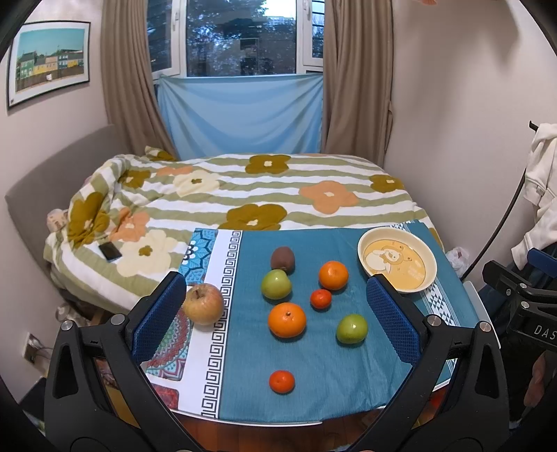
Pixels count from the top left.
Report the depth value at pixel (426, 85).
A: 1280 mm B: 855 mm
B: 855 mm
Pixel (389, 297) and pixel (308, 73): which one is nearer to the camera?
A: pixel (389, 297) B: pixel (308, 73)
A: pixel (389, 297)
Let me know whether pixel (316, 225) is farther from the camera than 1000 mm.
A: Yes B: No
B: No
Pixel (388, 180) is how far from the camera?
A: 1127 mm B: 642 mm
A: 1127 mm
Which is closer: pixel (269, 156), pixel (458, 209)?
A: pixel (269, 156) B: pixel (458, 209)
B: pixel (458, 209)
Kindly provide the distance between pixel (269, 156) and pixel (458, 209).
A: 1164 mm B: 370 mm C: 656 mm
A: 1164 mm
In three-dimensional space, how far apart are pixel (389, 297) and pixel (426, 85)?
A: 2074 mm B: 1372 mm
B: 1372 mm
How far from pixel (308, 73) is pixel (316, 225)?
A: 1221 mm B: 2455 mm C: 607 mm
A: 1221 mm
